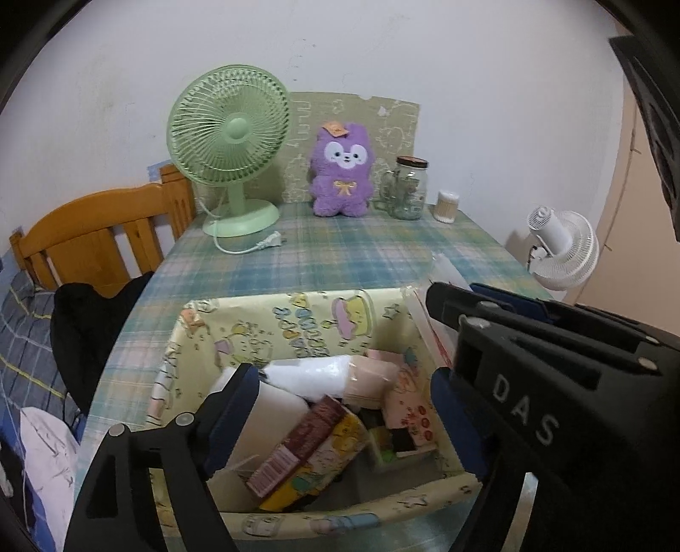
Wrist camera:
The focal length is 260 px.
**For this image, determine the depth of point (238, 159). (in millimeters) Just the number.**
358

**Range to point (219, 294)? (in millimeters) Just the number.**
333

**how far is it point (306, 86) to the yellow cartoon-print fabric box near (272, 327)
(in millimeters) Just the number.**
551

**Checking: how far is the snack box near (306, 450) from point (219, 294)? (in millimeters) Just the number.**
278

